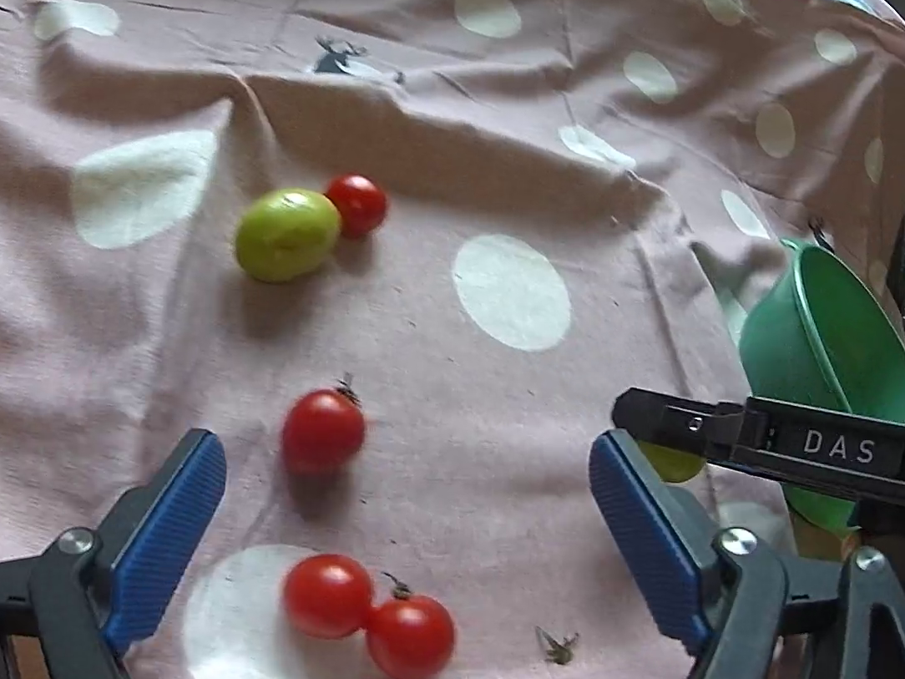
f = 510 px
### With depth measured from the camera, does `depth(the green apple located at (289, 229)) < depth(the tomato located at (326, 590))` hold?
no

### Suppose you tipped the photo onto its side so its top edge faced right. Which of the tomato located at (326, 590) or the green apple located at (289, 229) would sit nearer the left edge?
the tomato

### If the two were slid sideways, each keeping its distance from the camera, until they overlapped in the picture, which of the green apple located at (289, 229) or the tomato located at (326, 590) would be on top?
the tomato

